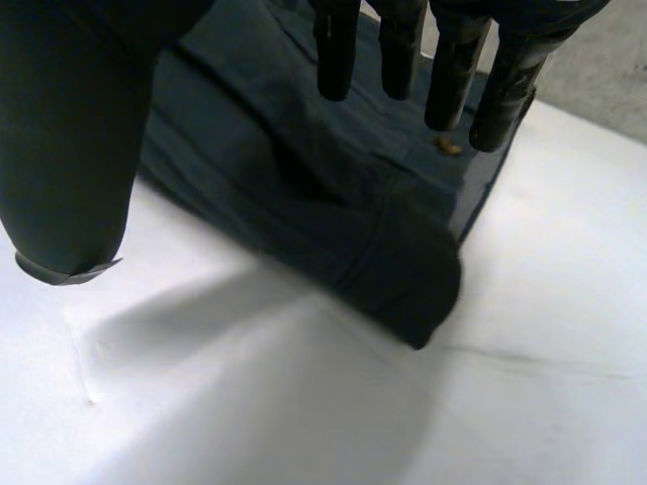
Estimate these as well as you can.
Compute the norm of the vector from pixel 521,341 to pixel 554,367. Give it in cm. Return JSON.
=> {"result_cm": 1.5}
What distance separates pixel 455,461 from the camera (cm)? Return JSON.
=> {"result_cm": 12.0}
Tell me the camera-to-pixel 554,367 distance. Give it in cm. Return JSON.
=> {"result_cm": 15.9}
